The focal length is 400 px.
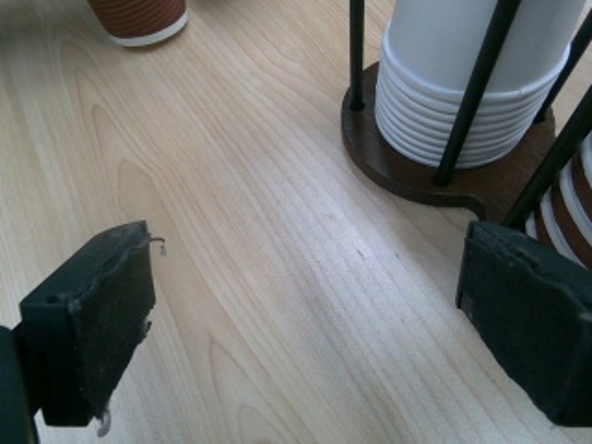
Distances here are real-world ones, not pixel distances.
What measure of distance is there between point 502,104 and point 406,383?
0.388 feet

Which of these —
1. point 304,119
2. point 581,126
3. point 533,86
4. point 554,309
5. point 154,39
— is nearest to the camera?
point 554,309

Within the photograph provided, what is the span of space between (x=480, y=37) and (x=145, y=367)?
0.19 metres

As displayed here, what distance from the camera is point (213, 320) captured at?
0.18m

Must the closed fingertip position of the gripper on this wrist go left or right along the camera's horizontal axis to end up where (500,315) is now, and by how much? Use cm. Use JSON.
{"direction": "right", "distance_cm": 3.9}

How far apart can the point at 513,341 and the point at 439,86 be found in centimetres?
11.5

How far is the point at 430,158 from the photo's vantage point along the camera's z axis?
196 millimetres

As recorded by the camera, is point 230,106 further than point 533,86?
Yes

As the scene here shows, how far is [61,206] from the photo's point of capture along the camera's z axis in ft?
0.74

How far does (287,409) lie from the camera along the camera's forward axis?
16.3 centimetres

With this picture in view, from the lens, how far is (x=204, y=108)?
0.835 feet

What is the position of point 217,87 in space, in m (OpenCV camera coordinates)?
(-0.052, -0.089, 0.263)

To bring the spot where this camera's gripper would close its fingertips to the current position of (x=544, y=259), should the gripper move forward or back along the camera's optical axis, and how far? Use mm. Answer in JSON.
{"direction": "back", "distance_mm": 35}

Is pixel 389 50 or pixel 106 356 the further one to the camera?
pixel 389 50

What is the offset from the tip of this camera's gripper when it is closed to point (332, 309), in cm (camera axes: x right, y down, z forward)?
(1.4, 3.3, 7.0)

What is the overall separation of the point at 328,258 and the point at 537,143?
118 millimetres

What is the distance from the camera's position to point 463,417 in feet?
0.52

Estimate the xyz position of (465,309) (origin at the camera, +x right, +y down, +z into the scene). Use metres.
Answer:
(0.040, 0.021, 0.097)

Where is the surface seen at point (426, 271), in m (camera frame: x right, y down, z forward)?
(0.059, 0.022, 0.188)

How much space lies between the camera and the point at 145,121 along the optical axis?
254 millimetres

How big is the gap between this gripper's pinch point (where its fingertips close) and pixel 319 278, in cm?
8.1

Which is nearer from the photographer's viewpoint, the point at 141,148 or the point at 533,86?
the point at 533,86

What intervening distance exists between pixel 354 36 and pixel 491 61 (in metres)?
0.07

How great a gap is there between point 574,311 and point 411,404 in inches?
4.39

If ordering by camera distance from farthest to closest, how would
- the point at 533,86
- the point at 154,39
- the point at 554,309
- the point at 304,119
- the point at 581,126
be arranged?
the point at 154,39 → the point at 304,119 → the point at 533,86 → the point at 581,126 → the point at 554,309

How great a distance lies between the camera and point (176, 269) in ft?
0.65

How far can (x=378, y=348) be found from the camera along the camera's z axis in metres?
0.17
